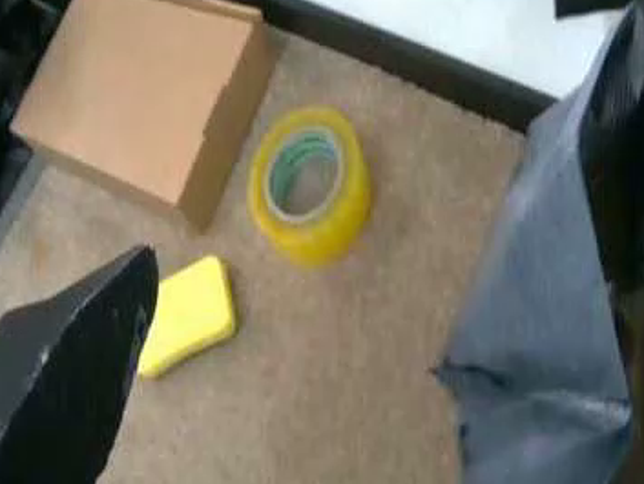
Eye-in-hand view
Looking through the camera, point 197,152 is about 640 mm away.
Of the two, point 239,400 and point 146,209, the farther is point 146,209.
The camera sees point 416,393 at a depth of 537 mm.
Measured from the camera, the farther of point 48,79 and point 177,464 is point 48,79.
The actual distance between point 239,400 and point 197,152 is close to 202 mm.
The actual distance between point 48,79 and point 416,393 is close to 551 mm.
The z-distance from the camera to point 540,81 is 532 mm.
